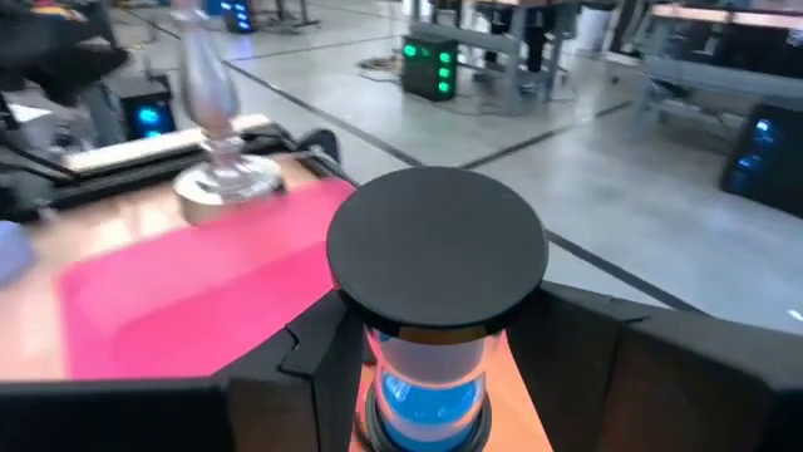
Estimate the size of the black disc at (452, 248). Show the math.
Physical size ≈ 4.5 cm
Edges: (327, 255), (546, 244)
Size in the image = √((546 - 327)² + (255 - 244)²) = 219 px
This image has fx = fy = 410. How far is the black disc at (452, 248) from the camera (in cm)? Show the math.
Depth = focal length · physical size / size in the image = 410 · 4.5 / 219 = 8.4 cm
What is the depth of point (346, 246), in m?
0.085
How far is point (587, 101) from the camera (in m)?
3.459
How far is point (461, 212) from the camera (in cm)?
8.9
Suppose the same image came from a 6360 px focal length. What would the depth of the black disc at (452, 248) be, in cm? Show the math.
Depth = focal length · physical size / size in the image = 6360 · 4.5 / 219 = 130.7 cm
